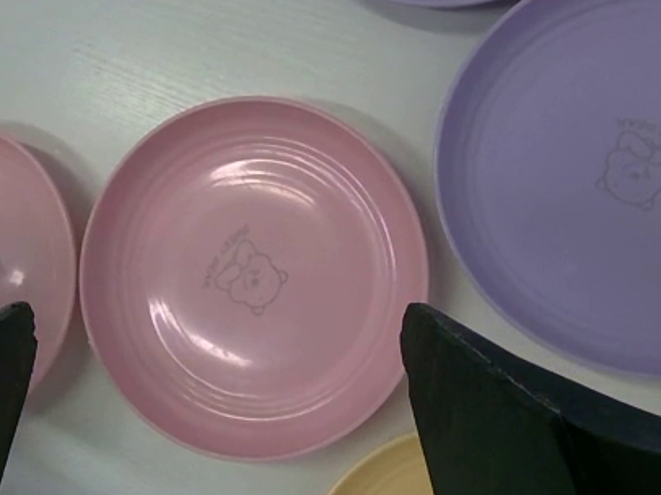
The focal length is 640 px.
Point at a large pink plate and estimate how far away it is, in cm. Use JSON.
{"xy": [256, 275], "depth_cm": 37.0}
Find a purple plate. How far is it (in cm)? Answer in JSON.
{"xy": [616, 175], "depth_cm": 31.4}
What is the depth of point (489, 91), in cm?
32.9
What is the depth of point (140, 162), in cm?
37.5
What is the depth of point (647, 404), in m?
0.31
